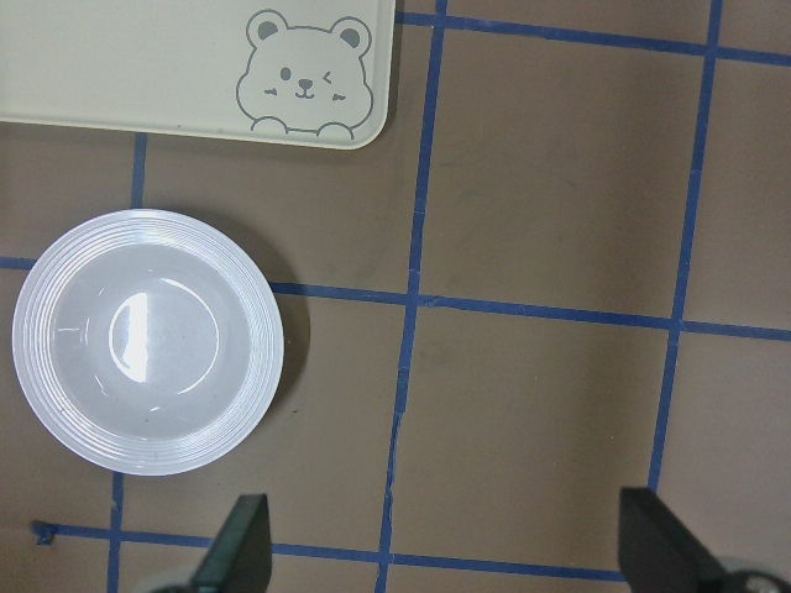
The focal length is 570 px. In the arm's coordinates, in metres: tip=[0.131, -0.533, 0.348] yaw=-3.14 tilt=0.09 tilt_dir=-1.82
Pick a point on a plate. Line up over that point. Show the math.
Plate: pixel (150, 340)
Going straight down, the gripper lands at: (404, 353)
Offset right in the picture ≈ -0.222 m
Offset up in the picture ≈ 0.016 m
Picture right, in the arm's axes = (cos(yaw), sin(yaw)) = (cos(-3.14), sin(-3.14)) = (-1.000, -0.002)
Picture up, in the arm's axes = (-sin(yaw), cos(yaw)) = (0.002, -1.000)
Move = offset right · picture right + offset up · picture up = -0.222 · (-1.000, -0.002) + 0.016 · (0.002, -1.000) = (0.222, -0.016) m
Target = tip + move = (0.131, -0.533) + (0.222, -0.016) = (0.353, -0.549) m
Length of the move = √(0.222² + (-0.016)²) = 0.223 m
Lined up before moving (within 0.02 m)? 0.223 ≥ 0.02, so no
